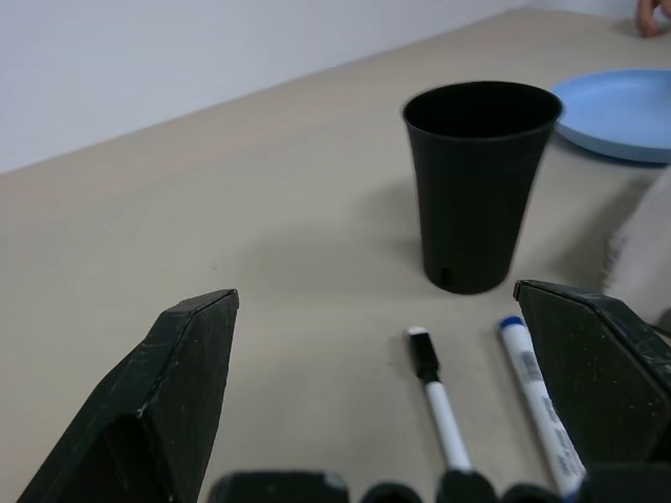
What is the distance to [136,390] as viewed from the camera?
0.06 meters

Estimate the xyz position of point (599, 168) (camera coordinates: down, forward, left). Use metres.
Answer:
(-0.076, 0.359, -0.232)

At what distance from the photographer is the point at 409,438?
0.20 metres

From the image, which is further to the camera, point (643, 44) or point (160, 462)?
point (643, 44)

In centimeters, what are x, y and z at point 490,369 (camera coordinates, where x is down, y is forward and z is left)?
(6.4, 22.8, -8.6)

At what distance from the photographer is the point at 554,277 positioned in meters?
0.27

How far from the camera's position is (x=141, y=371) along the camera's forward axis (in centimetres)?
6.4

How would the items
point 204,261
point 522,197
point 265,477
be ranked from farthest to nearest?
point 204,261
point 522,197
point 265,477

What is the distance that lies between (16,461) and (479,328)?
0.27m

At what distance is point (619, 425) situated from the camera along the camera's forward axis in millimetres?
68

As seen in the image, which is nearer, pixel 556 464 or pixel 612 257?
pixel 556 464

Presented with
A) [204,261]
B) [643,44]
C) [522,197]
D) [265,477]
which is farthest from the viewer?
[643,44]

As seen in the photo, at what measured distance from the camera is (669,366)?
0.06 meters

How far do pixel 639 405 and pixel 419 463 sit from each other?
0.15m

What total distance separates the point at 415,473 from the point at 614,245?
17.7cm

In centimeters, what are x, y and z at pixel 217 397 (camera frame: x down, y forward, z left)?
(3.0, 8.6, 2.5)

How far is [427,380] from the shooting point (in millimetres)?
222

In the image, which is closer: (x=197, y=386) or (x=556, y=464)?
(x=197, y=386)

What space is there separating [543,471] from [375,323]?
11.7cm

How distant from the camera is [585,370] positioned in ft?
0.25

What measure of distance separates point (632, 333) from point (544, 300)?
2.4 centimetres

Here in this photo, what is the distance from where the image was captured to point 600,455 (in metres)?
0.07
